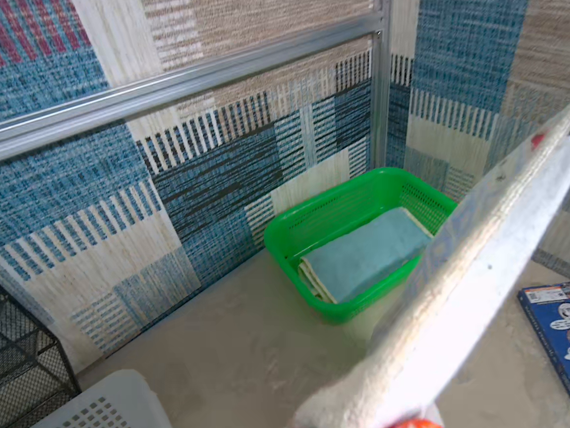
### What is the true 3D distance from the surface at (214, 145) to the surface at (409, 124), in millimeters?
Straight line: 485 millimeters.

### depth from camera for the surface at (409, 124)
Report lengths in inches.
Close to 31.9 inches.

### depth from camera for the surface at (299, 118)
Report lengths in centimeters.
About 72.9 centimeters.

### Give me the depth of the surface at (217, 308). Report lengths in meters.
The camera is 0.680 meters from the surface at (217, 308).

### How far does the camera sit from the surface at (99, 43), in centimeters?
Somewhere near 46.8 centimeters.

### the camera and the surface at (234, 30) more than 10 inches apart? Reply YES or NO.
YES.

